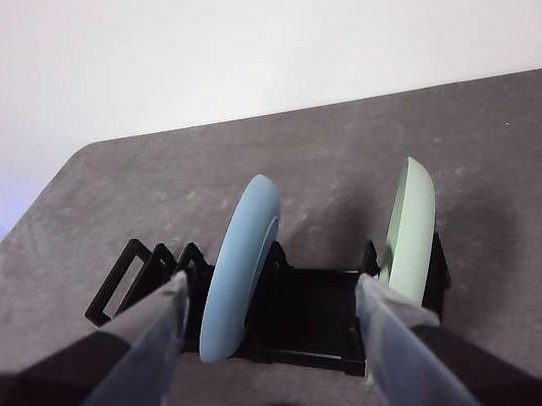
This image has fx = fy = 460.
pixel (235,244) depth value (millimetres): 384
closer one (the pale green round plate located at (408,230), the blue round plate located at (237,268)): pale green round plate
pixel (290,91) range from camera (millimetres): 804
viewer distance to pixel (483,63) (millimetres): 666
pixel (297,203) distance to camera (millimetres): 657
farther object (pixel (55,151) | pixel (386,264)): pixel (55,151)
